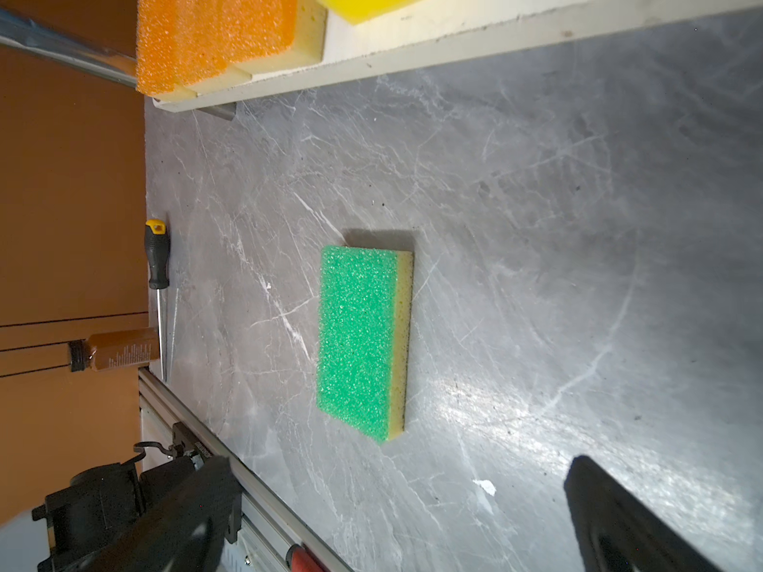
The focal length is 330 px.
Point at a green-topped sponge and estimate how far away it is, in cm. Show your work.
Position in the image: (364, 276)
Edges: (358, 429), (368, 249)
Apparent size = √((368 − 358)² + (429 − 249)²) = 180 px
Real size ≈ 11.4 cm
Distance from the camera = focal length × real size / apparent size = 330 × 11.4 / 180 = 20.9 cm
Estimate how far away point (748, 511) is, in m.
0.121
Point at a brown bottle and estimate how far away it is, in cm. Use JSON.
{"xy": [122, 348], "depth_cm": 50.5}
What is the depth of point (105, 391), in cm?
61.4
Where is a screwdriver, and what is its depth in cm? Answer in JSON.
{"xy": [155, 236], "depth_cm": 47.7}
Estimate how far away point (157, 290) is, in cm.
51.6
